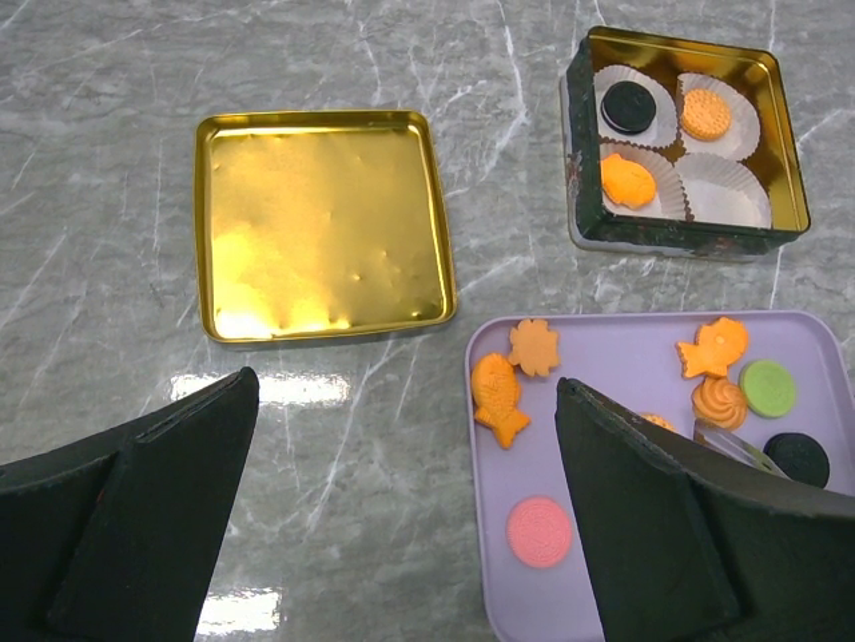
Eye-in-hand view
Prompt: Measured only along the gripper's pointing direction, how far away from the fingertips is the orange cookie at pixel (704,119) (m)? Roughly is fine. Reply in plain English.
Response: 0.34 m more.

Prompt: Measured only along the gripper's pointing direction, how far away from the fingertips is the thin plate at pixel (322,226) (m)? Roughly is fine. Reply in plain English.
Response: 0.22 m more.

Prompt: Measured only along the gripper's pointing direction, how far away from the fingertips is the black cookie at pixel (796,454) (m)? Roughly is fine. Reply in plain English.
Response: 0.09 m more.

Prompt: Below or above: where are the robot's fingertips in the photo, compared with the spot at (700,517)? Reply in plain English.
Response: In the photo, the robot's fingertips are above the spot at (700,517).

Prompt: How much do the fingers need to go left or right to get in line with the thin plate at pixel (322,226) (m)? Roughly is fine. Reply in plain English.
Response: From here, 0.07 m left.

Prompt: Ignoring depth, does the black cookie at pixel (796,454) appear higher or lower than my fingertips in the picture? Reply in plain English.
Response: The black cookie at pixel (796,454) is lower in the picture.

